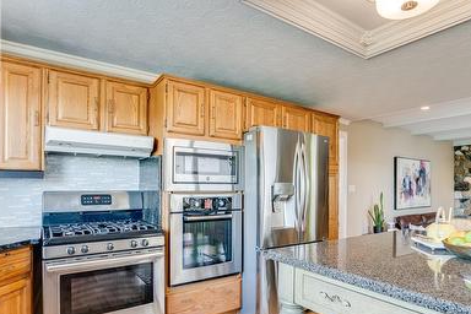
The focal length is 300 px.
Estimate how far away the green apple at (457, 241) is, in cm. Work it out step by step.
Edges: (446, 240), (465, 240)
Real span: about 8.3 cm
Span in the image = 465 - 446 = 19 px
Depth = focal length * real span / span in the image = 300 * 8.3 / 19 = 131.1 cm
